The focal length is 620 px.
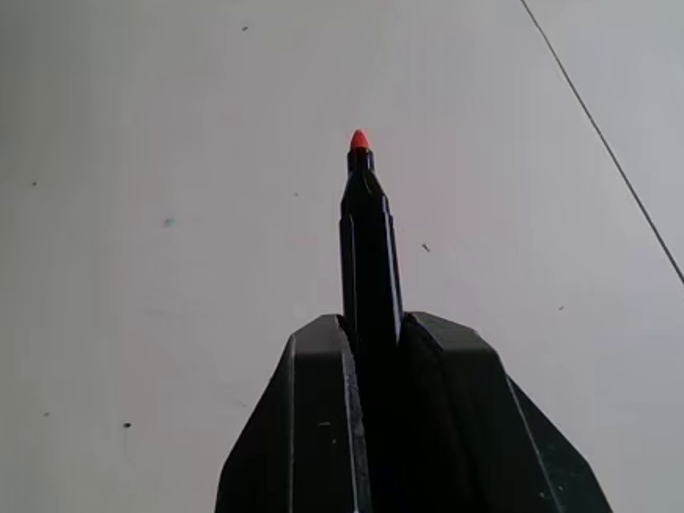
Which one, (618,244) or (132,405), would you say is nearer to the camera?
(132,405)

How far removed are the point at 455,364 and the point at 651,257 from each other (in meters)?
0.250

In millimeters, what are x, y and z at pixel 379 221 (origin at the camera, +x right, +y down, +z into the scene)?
(6, -6, 103)

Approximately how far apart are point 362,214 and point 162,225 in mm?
153

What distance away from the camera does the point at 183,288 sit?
0.224 meters

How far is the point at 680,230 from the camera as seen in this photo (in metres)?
0.303

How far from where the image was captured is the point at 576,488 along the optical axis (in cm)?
6.2

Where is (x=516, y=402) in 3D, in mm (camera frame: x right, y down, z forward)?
(19, 16, 69)

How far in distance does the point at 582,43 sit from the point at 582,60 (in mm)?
17

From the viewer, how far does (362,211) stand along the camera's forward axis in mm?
104

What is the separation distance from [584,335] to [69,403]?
19.6cm

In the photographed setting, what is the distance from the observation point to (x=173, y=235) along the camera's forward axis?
0.776ft

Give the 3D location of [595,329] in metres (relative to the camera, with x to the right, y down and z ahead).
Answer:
(0.102, 0.030, 0.258)

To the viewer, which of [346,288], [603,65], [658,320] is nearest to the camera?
[346,288]

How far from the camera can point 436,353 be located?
74 millimetres

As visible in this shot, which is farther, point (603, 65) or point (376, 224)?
point (603, 65)

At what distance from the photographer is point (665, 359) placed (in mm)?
258

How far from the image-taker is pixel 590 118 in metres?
0.341

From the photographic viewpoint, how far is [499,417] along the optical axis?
66mm

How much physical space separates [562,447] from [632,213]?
26.6 cm

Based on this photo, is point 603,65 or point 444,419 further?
point 603,65

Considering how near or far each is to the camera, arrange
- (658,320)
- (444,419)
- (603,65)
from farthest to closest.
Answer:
1. (603,65)
2. (658,320)
3. (444,419)
